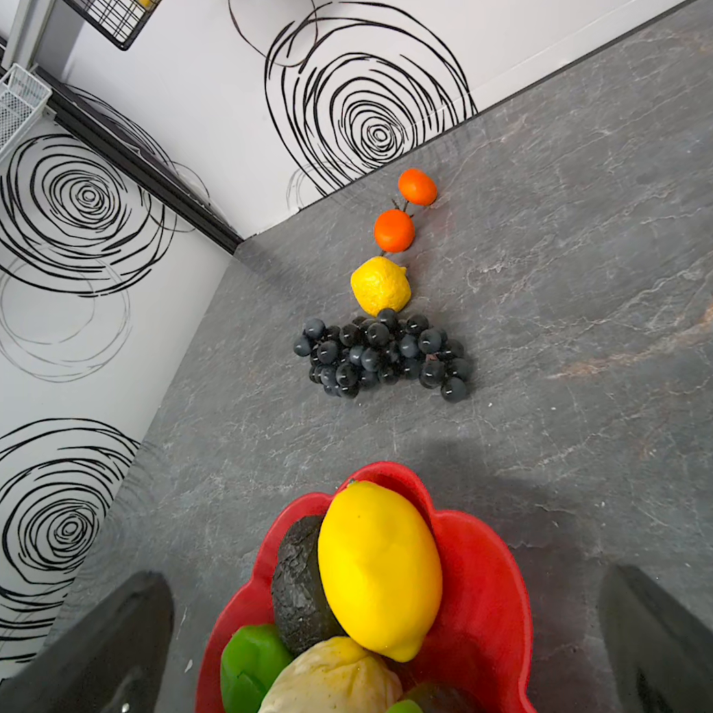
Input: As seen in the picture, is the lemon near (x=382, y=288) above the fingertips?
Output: Yes.
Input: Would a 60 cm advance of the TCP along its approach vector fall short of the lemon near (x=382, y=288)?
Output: No.
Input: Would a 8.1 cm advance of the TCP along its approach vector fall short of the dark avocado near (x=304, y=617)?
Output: Yes.
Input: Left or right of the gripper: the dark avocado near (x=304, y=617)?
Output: left
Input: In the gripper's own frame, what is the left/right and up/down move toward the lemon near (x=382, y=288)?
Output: 0.6 cm left, 7.0 cm down.
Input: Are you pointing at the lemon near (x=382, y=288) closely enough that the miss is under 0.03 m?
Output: No.
